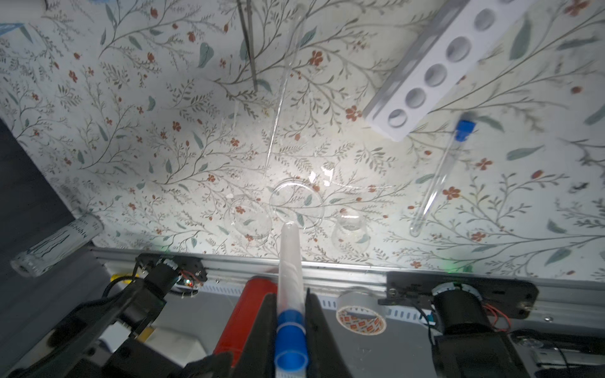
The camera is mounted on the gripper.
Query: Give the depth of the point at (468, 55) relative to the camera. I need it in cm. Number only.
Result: 17.7
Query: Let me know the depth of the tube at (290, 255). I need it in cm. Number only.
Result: 11.9
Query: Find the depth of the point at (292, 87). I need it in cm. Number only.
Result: 27.2
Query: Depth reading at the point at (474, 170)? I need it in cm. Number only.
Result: 25.9
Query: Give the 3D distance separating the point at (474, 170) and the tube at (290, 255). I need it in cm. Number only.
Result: 27.0
